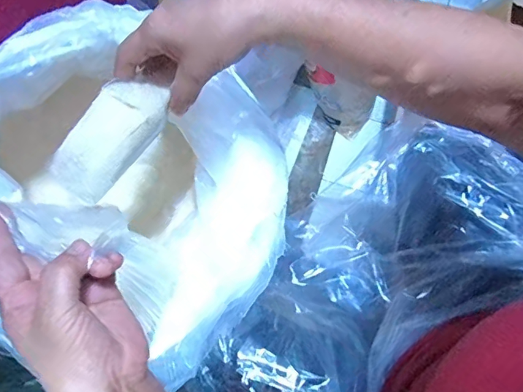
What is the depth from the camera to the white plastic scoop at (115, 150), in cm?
34.8
